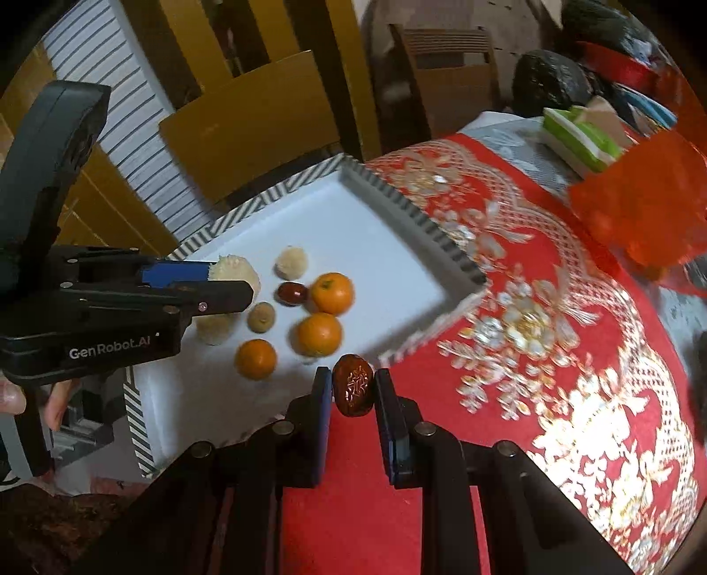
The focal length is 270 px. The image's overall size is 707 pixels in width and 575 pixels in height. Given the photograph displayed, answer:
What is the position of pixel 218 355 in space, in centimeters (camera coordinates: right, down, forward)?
(-11.9, 4.6, 22.6)

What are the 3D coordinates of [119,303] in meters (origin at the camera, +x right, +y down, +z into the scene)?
(-0.090, -0.001, 0.078)

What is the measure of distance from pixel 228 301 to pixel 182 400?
0.15 m

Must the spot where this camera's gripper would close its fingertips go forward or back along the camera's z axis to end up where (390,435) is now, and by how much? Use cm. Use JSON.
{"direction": "back", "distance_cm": 5.3}

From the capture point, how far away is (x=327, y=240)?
264 millimetres

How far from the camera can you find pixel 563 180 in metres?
0.26

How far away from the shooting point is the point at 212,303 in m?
0.13

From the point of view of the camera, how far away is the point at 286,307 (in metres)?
0.23

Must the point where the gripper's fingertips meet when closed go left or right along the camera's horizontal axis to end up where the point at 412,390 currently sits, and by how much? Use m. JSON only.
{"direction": "right", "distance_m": 0.044}

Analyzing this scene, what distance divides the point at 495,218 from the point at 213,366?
313mm

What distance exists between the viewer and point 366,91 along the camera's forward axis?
589 mm

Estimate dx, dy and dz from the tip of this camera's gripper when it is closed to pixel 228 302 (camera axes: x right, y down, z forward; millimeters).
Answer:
(-68, -38, 10)

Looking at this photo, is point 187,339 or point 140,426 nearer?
point 140,426

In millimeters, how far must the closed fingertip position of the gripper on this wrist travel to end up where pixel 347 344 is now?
80

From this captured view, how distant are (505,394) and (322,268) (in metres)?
0.19

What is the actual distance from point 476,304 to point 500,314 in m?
0.02

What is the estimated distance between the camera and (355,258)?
0.25 meters

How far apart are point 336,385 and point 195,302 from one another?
77 mm

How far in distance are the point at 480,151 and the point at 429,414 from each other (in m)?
0.34

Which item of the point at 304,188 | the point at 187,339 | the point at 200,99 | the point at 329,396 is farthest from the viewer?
the point at 200,99

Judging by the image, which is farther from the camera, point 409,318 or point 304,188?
point 304,188

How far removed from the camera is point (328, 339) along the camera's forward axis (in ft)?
0.61

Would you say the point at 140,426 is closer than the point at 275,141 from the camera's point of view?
Yes

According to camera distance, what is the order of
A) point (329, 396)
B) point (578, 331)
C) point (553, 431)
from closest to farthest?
1. point (329, 396)
2. point (553, 431)
3. point (578, 331)

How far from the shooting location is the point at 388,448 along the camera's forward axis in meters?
0.07

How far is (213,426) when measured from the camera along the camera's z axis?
195 millimetres

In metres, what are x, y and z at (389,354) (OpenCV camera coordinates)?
(0.025, 0.031, 0.165)
